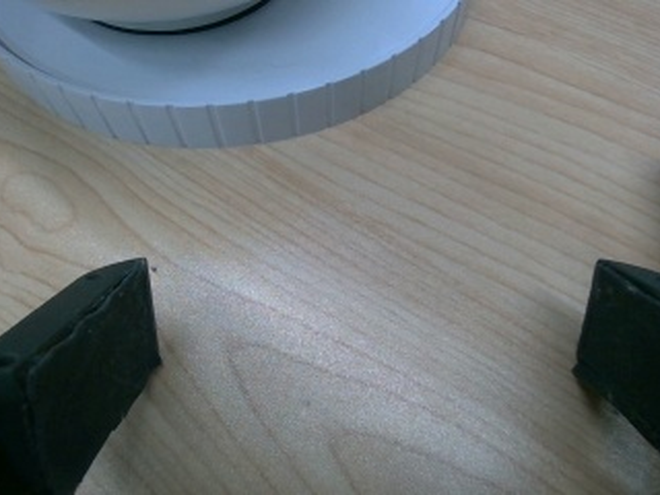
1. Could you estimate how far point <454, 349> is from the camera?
3.8 in
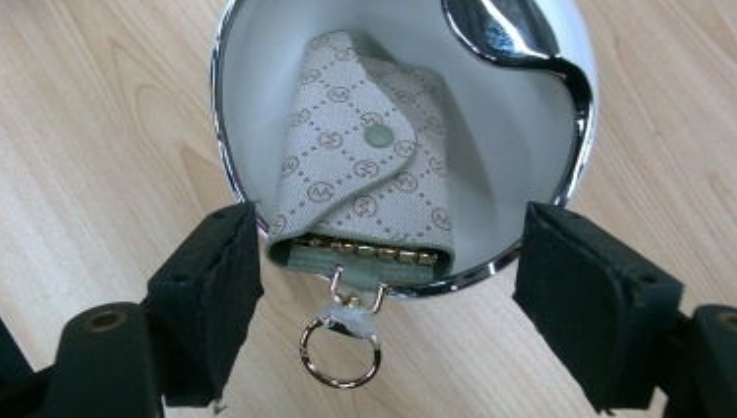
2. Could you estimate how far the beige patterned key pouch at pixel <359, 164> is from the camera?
5.8 in
